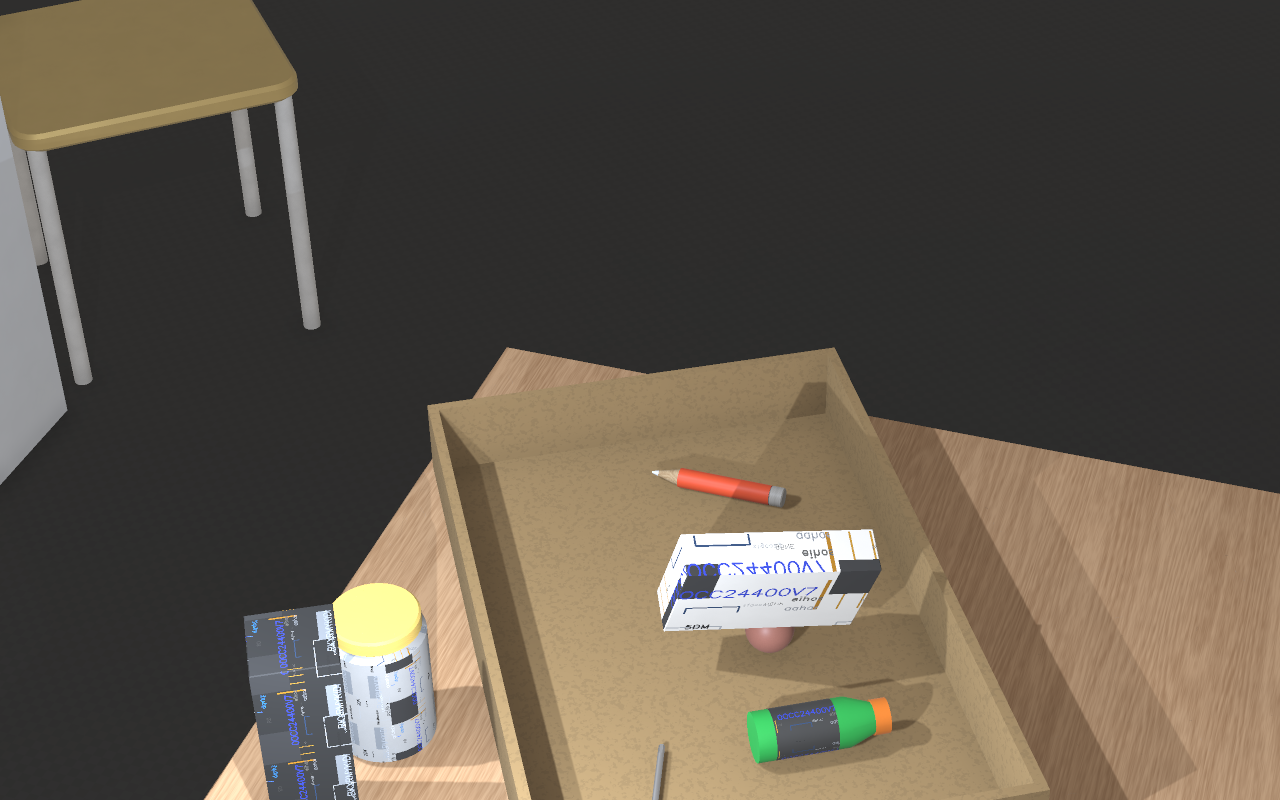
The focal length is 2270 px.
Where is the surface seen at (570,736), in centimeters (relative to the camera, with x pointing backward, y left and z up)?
(-190.2, 5.8, -28.1)

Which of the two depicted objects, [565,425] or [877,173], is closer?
[565,425]

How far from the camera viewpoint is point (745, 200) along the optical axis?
405.1cm

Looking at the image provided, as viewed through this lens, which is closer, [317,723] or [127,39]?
[317,723]

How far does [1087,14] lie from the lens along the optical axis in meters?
4.591

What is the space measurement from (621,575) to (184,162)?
236.1 cm

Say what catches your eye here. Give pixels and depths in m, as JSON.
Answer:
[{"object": "bottle", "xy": [815, 727], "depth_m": 1.853}]

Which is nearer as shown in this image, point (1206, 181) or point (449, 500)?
point (449, 500)

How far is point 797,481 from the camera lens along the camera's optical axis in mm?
2166

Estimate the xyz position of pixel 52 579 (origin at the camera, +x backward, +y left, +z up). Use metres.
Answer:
(-3.267, 0.844, -0.258)

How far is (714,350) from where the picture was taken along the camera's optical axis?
145.14 inches

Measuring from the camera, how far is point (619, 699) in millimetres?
1936

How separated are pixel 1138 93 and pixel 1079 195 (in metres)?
0.399

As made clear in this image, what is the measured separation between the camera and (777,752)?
72.91 inches

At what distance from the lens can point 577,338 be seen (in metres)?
3.721

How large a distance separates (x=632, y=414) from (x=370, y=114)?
225.1 centimetres

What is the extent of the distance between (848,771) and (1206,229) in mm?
2314

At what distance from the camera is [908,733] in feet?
6.223
